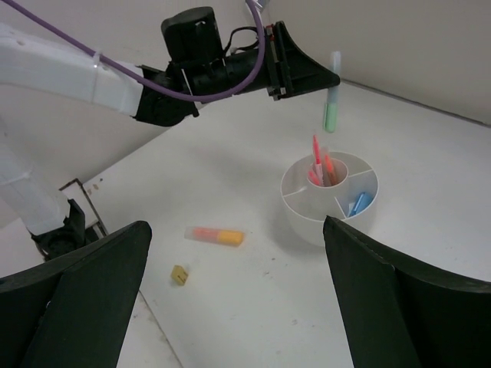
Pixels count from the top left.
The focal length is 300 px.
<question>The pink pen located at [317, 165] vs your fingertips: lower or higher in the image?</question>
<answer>Higher</answer>
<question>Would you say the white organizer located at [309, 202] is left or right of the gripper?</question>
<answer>Right</answer>
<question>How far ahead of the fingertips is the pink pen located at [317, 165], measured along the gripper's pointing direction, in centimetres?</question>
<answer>About 24.2 centimetres</answer>
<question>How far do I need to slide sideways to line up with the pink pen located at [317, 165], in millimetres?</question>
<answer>Right: 115 millimetres</answer>
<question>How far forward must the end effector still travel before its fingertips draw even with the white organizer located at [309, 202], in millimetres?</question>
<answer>About 203 millimetres</answer>
